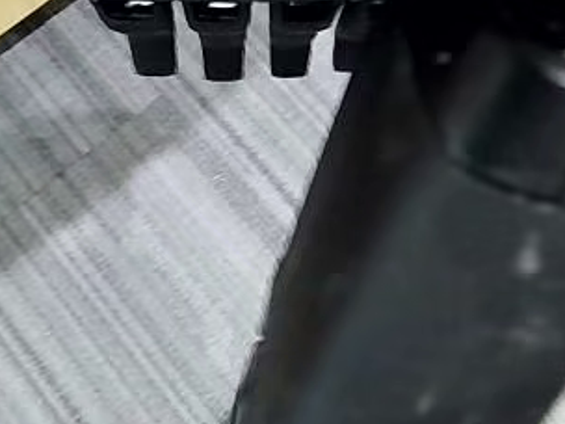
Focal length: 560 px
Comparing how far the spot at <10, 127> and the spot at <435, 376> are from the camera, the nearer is the spot at <435, 376>.
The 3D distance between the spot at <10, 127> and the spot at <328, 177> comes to 67.1 centimeters.
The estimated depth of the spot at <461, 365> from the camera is 6.6 centimeters.
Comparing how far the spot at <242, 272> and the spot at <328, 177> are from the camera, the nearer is the spot at <328, 177>.
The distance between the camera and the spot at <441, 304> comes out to 6.2 centimeters.
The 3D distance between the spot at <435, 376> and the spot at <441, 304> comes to 1.0 centimeters.
